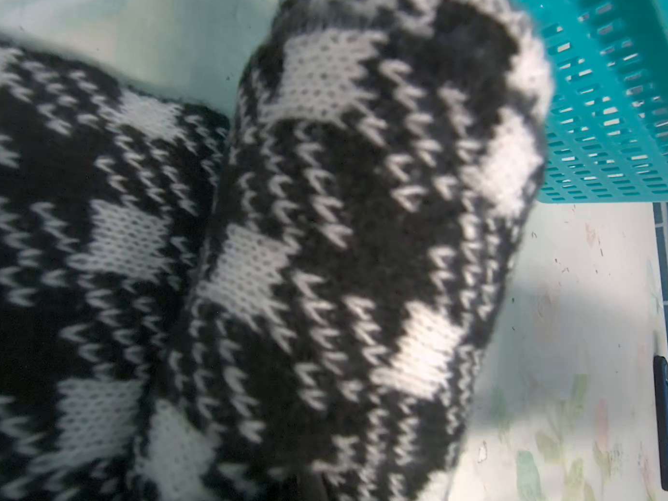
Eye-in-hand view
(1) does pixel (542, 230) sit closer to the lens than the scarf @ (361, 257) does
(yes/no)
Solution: No.
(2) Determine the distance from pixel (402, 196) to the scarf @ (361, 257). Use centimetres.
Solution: 1.3 centimetres.
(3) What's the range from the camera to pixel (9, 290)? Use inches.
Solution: 2.7 inches.
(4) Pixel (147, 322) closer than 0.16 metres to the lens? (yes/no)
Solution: Yes.
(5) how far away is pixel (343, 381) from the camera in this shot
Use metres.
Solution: 0.064 metres.
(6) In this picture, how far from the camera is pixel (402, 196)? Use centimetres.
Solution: 6.5 centimetres.
